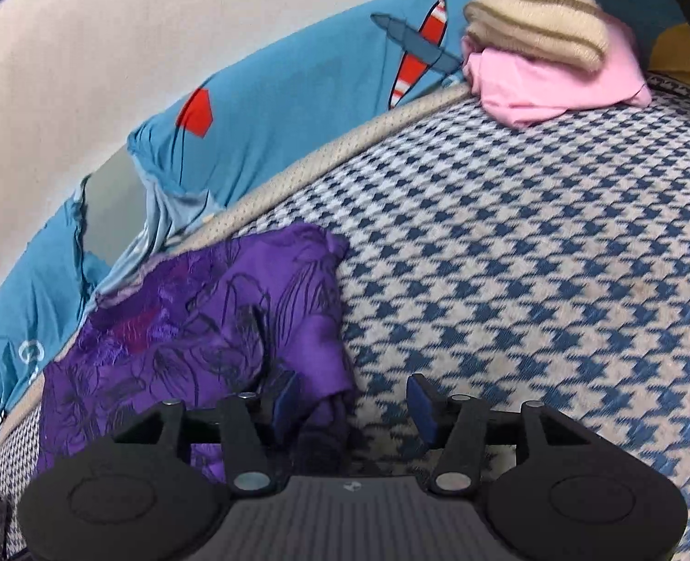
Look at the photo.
1. Tell me the distance between the camera and the surface at (489, 319).
18.3 cm
2. Estimate the distance between the camera and the surface at (638, 208).
17.2 cm
3. Who is nearer to the camera, the surface at (336, 43) or the surface at (327, 288)?
the surface at (327, 288)
4. what depth is the surface at (542, 141) at
25.7 cm
5. Of the surface at (492, 63) and the surface at (344, 377), which sits deeper in the scene?
the surface at (492, 63)
6. I need the actual distance from the surface at (542, 141) to the surface at (492, 63), not the on-screen one.
13.8 cm
